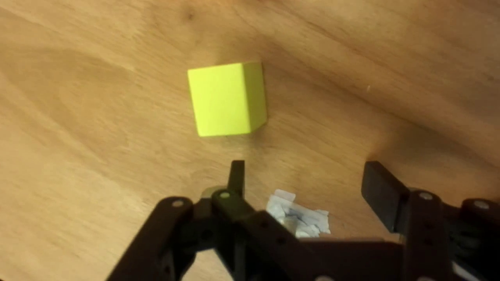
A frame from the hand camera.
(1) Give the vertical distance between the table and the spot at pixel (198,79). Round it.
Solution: Roughly 3 cm
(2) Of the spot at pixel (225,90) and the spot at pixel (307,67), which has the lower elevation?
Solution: The spot at pixel (307,67)
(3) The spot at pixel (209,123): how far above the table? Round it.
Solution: Roughly 3 cm
